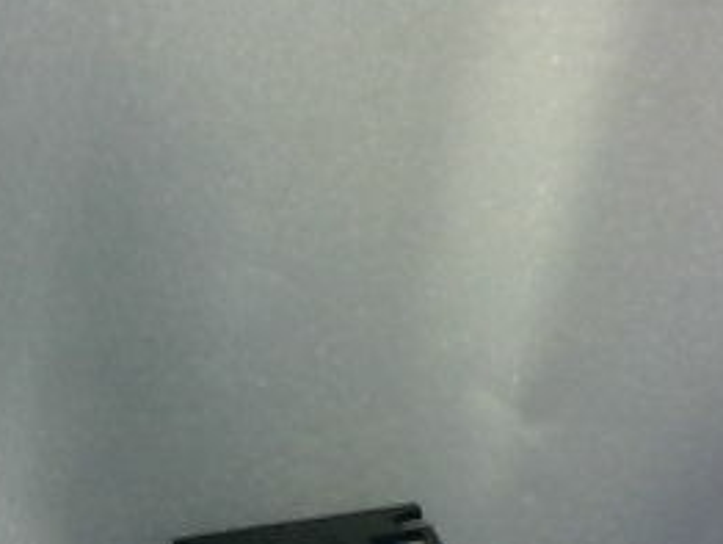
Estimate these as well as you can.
- Can you tell how far point (390, 324) is from the camera in m?
- 0.165 m from the camera.
- Can you tell how far point (376, 321) is from the camera in m?
- 0.164 m from the camera.
- Can you tell how far point (674, 385) is from the camera in m?
- 0.171 m from the camera.
- Can you tell how far point (636, 468) is from the camera in m?
- 0.172 m from the camera.
- Can you tell how far point (464, 183) is from the camera in m?
- 0.163 m from the camera.
- Can you tell how far point (481, 302) is from the camera in m?
- 0.166 m from the camera.
- How far away from the viewer does point (685, 506) sit in m?
- Approximately 0.174 m.
